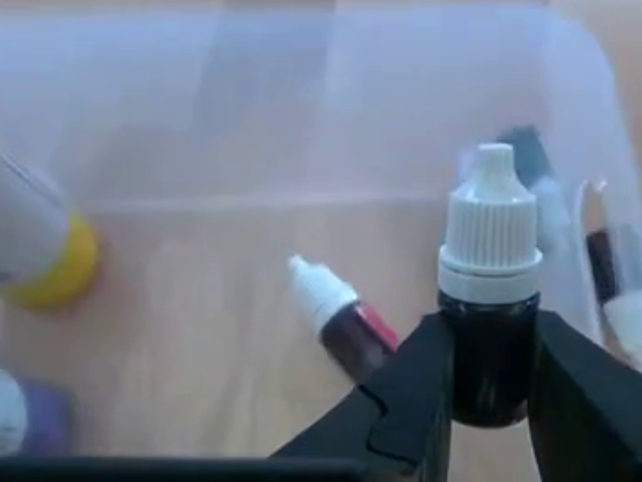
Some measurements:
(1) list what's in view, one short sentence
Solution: A dark bottle with a white cap in black gripper fingers, a small red-labelled bottle, a white and yellow item, a purple and white item, a clear plastic bin and a few partly hidden items at the right.
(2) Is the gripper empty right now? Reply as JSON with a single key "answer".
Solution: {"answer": "no"}
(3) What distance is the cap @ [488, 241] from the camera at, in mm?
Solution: about 90 mm
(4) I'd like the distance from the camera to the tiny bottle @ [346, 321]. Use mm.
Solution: about 176 mm
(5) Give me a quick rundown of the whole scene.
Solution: The gripper is holding a small dark bottle with a ribbed white cap upright over a clear plastic bin. Another small white-capped bottle lies on its side below, with blurry white-and-yellow and purple-and-white items at the left. A few more items are partly hidden at the right, and the surface looks like light wood.
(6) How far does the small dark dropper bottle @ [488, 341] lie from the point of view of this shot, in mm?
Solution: about 90 mm
